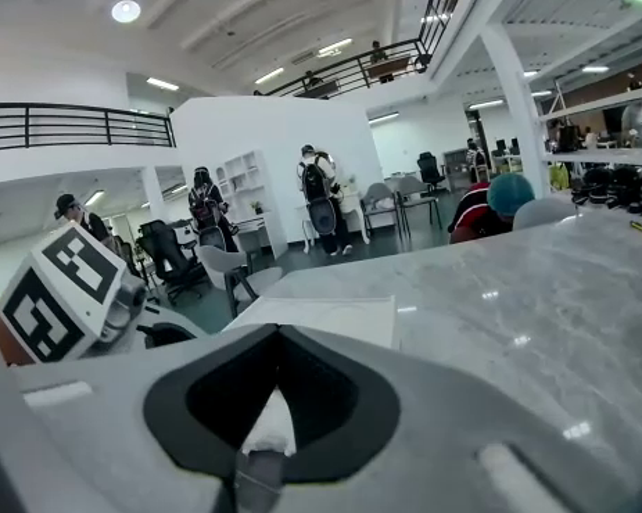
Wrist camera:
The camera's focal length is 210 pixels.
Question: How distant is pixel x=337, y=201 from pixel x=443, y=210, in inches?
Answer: ~87.2 inches

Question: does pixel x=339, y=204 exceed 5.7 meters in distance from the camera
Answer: No

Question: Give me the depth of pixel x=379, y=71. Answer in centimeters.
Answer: ~371.7 centimeters

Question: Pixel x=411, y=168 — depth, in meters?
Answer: ~5.062 meters

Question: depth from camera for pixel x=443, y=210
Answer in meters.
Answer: ~3.635 meters

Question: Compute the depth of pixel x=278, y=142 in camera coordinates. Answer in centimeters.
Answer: ~310.7 centimeters

